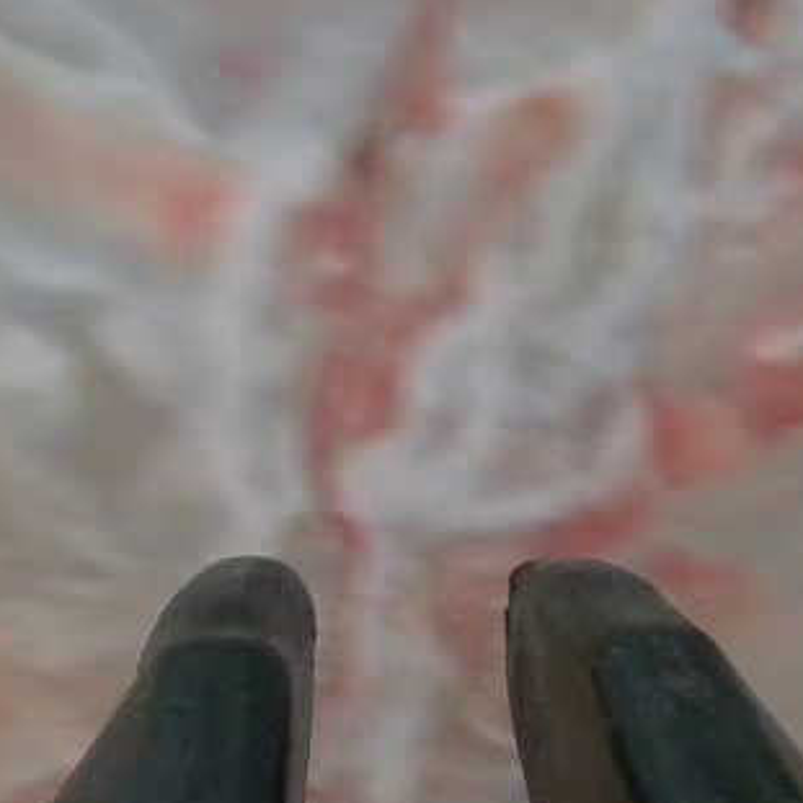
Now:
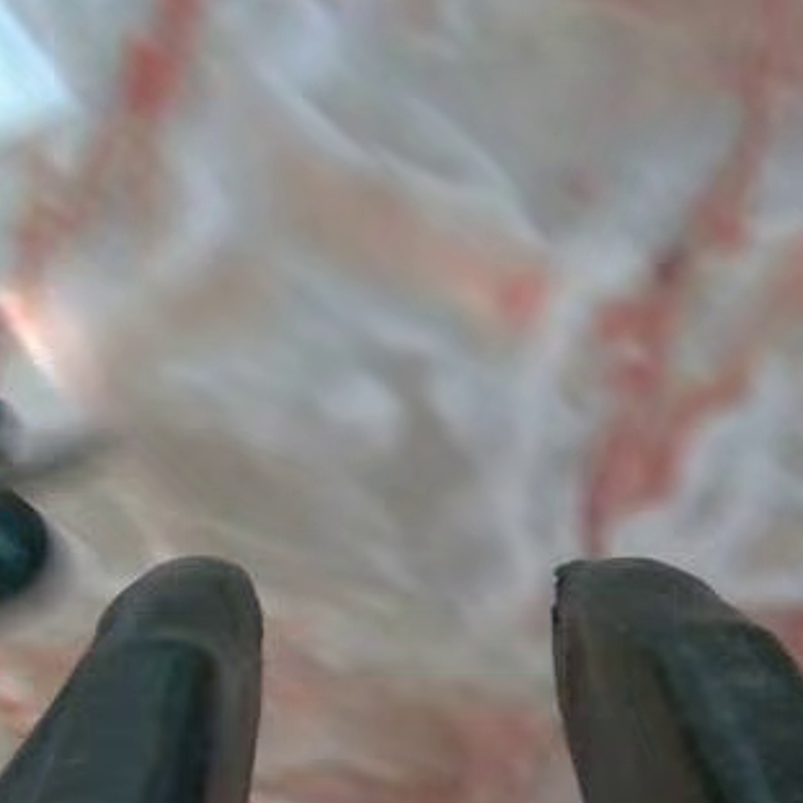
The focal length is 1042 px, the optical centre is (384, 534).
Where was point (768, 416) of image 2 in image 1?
[493, 323]
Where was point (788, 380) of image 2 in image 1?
[510, 280]
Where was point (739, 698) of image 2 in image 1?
on the gripper
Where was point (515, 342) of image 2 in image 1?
[195, 266]
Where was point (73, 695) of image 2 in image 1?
on the gripper
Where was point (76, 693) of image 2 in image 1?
on the gripper
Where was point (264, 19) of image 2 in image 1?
out of view
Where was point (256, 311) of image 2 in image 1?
out of view
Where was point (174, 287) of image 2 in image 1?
out of view
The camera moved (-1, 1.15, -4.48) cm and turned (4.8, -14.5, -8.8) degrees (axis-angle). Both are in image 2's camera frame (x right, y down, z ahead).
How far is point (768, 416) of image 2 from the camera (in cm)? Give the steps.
Same point in image 1: (493, 323)
Lens distortion: small
With the camera's turn undone = (493, 323) rotated by (-4.8, 14.5, 8.8) degrees = (796, 443)
Parallax in x = 796 - 768 = 28 px
Pixels from centre = 796 - 384 = 412 px
Depth = (focal length × move right - pixels from centre × move ahead) / parallax = (1042 × (-1) - 412 × (-4.48)) / 28 = (-1042 - (-1845.76)) / 28 = 803.76 / 28 = 28.7 cm
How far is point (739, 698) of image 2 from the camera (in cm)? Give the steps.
Same point in image 1: it moves with the camera, so can't triangulate
Depth ≈ 6.8 cm
